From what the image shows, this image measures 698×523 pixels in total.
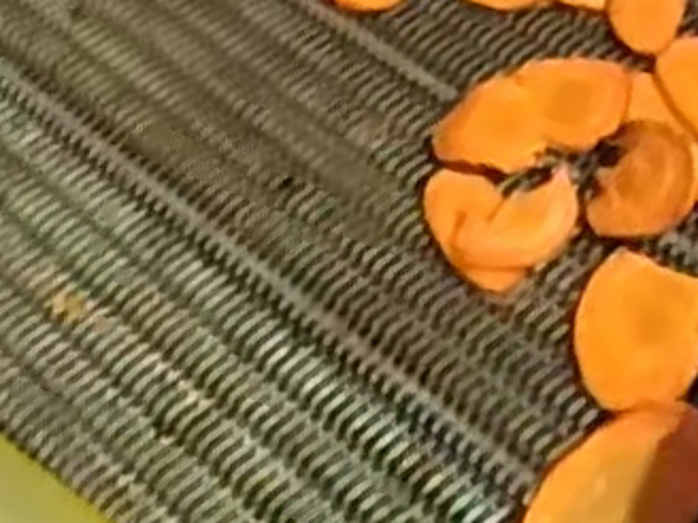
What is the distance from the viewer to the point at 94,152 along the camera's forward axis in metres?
0.53

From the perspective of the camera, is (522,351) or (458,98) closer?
(522,351)

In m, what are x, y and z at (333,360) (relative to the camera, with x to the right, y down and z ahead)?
(-0.006, 0.034, 0.496)

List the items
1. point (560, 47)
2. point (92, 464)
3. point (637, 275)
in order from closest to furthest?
point (92, 464)
point (637, 275)
point (560, 47)

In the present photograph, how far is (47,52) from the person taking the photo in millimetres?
554

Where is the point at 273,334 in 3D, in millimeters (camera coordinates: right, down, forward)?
(-27, 26, 500)

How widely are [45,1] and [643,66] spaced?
0.24 meters

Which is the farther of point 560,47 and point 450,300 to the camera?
point 560,47

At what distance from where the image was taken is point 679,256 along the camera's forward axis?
528 mm

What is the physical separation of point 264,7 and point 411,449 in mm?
203

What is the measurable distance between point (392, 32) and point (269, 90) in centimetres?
5.9

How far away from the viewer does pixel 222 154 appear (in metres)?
0.54

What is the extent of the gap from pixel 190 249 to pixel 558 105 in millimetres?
155

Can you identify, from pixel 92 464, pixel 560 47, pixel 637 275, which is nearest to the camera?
pixel 92 464

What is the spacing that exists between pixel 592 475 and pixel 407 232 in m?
0.11

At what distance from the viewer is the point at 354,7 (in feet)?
1.90

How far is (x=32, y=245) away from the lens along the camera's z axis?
50.6cm

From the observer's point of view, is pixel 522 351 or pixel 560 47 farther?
pixel 560 47

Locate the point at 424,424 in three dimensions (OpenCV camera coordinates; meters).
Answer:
(0.024, 0.053, 0.484)

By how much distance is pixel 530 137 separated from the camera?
538 millimetres

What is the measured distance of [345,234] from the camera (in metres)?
0.53

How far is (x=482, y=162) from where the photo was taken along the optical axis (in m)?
0.53
